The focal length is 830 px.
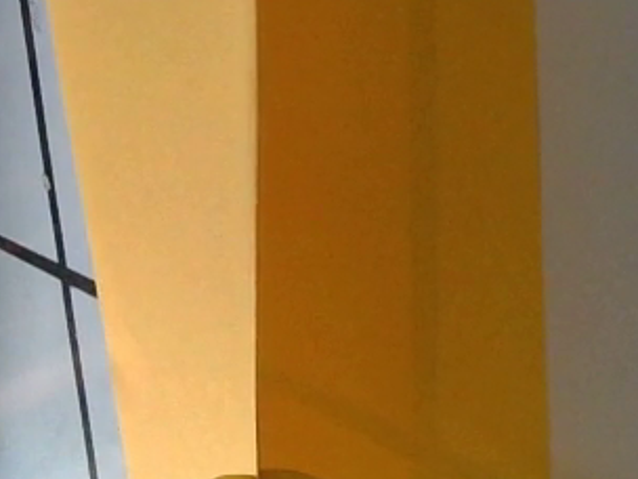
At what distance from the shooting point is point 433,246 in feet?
0.32

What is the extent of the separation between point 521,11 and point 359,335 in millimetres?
44

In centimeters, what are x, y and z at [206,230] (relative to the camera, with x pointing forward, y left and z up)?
(13.1, 1.8, 0.2)

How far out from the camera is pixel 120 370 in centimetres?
16.7

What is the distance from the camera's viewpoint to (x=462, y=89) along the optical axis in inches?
3.57

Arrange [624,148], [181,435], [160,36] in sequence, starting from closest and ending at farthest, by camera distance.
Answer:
[624,148] < [160,36] < [181,435]

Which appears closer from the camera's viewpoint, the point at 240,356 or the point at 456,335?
the point at 456,335

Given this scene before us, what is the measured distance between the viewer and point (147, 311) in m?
0.15

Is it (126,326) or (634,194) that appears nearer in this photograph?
(634,194)

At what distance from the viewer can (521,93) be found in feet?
0.28

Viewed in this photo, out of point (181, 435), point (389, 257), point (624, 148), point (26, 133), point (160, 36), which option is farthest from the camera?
point (26, 133)

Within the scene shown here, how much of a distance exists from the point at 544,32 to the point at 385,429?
5.3 centimetres

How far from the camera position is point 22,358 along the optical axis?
0.21m

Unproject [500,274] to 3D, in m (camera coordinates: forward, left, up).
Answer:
(0.094, -0.020, -0.004)

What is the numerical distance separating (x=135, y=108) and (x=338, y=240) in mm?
52

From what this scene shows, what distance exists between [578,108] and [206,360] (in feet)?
0.26

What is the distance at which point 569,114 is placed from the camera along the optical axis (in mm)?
84

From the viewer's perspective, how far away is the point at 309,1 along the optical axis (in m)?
0.10

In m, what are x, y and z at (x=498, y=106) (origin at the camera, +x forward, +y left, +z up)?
(0.089, -0.019, 0.014)

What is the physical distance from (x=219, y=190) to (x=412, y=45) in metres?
0.04

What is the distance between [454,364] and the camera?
0.330ft

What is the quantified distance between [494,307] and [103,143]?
82 millimetres

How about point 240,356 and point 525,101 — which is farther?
point 240,356
